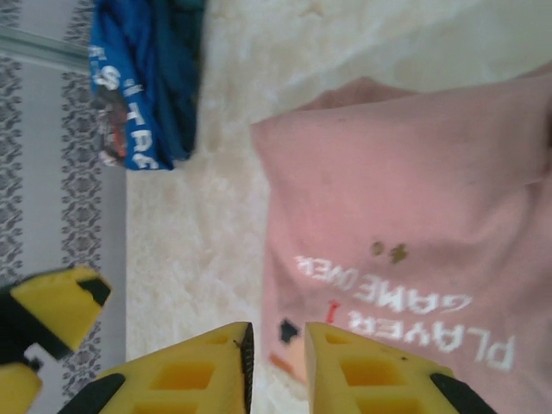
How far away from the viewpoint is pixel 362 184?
18.1cm

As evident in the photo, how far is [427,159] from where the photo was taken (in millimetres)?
150

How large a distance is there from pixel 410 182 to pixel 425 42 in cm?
9.8

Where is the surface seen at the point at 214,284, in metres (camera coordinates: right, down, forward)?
(-0.073, 0.087, 0.400)

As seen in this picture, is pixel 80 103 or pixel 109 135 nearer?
pixel 109 135

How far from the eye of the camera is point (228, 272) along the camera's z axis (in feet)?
1.23

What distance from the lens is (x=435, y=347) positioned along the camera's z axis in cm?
15.4

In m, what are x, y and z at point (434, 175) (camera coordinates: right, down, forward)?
(0.069, -0.015, 0.147)

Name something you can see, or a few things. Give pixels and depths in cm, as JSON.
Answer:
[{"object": "pink t-shirt", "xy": [405, 224], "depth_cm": 15.8}]

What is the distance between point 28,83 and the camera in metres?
0.61

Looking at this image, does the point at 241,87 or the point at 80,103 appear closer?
the point at 241,87

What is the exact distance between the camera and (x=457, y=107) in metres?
0.14

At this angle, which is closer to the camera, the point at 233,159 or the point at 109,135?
the point at 233,159

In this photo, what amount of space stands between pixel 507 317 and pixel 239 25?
1.136 feet

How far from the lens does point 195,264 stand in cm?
43.8

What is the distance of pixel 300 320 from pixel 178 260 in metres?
0.30

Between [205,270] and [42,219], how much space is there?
16.73 inches

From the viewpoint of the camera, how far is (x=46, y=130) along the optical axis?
63.2cm
